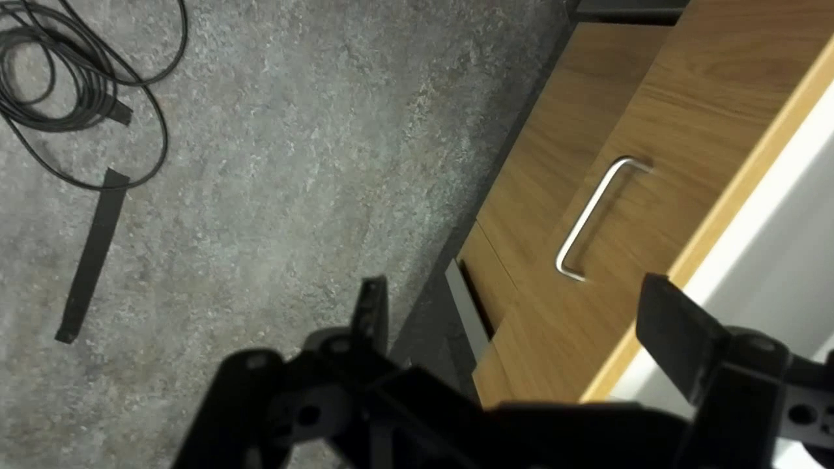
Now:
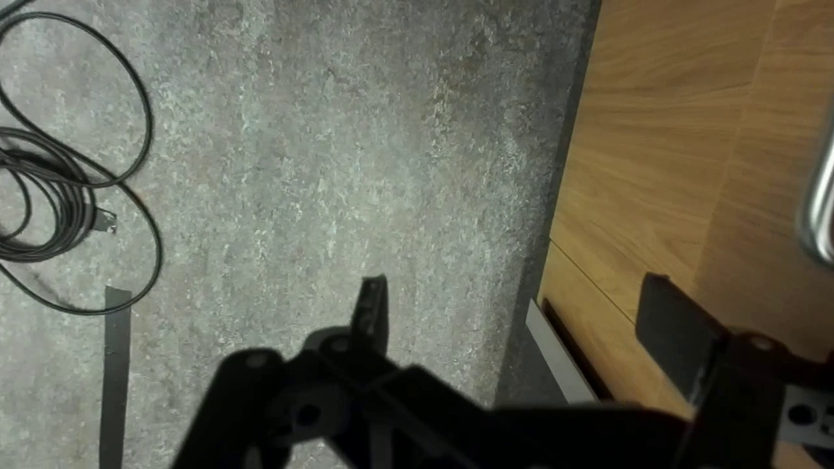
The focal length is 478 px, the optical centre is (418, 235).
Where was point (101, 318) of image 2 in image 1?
[97, 193]
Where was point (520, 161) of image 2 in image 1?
[469, 156]
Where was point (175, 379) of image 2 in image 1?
[151, 258]
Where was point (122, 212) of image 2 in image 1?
[139, 110]
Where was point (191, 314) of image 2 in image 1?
[179, 208]
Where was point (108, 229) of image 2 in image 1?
[122, 121]
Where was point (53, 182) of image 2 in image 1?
[82, 68]
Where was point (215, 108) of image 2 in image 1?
[244, 48]
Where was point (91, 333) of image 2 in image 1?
[84, 203]
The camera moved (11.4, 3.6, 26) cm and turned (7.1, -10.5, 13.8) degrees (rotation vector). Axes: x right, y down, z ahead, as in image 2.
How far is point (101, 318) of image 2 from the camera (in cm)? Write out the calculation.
Same point in image 1: (97, 193)
Lens distortion: small
With the camera's turn undone = (97, 193) rotated by (-7.1, 10.5, -13.8) degrees = (215, 314)
Disparity in x = 215 − 101 = 114 px
Pixels from centre = 215 − 418 = -203 px
Depth = (focal length × move right − pixels from centre × move ahead) / disparity = (478 × 11.4 − (-203) × 26) / 114 = (5449.2 − (-5278)) / 114 = 10727.2 / 114 = 94.1 cm
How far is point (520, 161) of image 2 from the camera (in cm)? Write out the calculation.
Same point in image 1: (469, 156)
Lens distortion: small
With the camera's turn undone = (469, 156) rotated by (-7.1, 10.5, -13.8) degrees = (544, 193)
Disparity in y = 193 − 161 = 32 px
Pixels from centre = 193 − 235 = -42 px
Depth = (focal length × move down − pixels from centre × move ahead) / disparity = (478 × 3.6 − (-42) × 26) / 32 = (1720.8 − (-1092)) / 32 = 2812.8 / 32 = 87.9 cm
